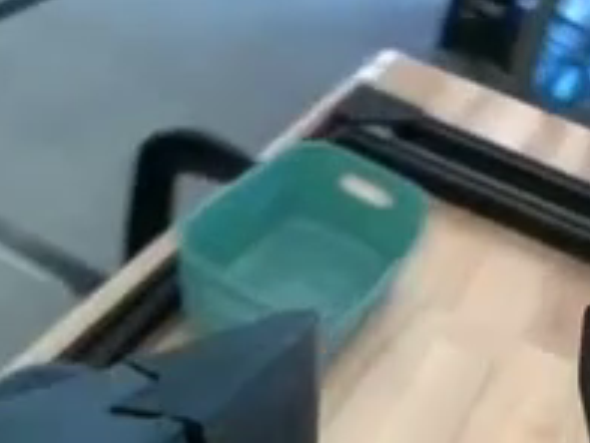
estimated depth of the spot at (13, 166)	205.7 centimetres
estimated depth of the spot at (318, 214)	64.2 centimetres
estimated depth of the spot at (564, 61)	254.4 centimetres
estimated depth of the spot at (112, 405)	7.1 centimetres
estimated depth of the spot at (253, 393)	8.0 centimetres
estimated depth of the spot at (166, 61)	250.8 centimetres
